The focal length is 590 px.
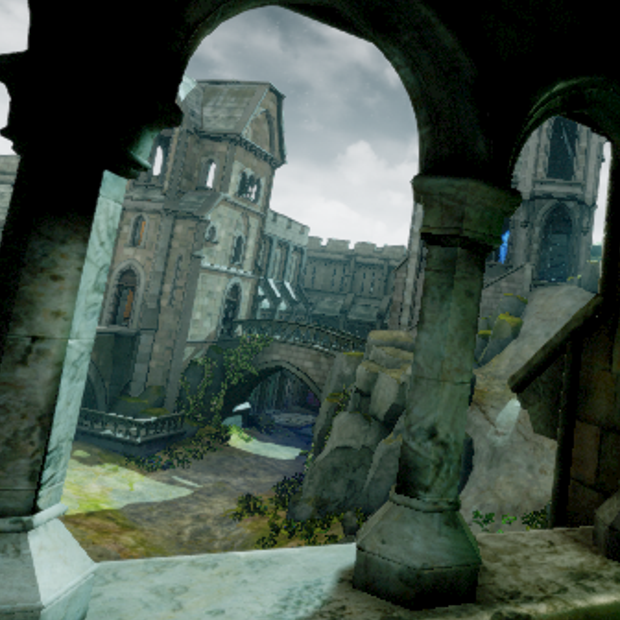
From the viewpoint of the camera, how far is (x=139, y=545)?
74.3ft

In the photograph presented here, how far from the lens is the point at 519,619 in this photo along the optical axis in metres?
2.13

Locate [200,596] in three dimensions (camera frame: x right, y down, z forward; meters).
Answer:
(-0.33, 0.90, 2.10)

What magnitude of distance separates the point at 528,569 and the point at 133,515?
2509 centimetres

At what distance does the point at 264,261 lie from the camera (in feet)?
164

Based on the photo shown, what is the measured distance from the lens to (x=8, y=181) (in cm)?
4794

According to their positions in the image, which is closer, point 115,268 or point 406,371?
point 406,371

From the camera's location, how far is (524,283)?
32605 mm

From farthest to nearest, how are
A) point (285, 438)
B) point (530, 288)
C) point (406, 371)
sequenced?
point (285, 438), point (530, 288), point (406, 371)

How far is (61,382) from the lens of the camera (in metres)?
1.77

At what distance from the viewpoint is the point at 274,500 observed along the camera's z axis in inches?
1087

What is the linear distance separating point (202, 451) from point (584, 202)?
26383 mm

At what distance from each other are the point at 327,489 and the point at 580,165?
23.8 meters

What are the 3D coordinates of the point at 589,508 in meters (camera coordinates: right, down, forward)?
(1.57, 1.10, 3.24)

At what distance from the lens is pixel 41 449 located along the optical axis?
5.77 ft

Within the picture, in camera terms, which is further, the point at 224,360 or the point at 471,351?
the point at 224,360

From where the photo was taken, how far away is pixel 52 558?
1.80 meters

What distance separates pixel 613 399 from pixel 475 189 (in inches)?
69.5

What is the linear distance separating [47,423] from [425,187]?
1.44 metres

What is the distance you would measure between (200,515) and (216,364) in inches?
530

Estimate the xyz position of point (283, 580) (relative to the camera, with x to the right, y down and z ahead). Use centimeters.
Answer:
(-7, 94, 226)

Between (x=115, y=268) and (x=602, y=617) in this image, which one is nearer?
(x=602, y=617)

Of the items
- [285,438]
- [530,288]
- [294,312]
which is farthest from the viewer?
[294,312]
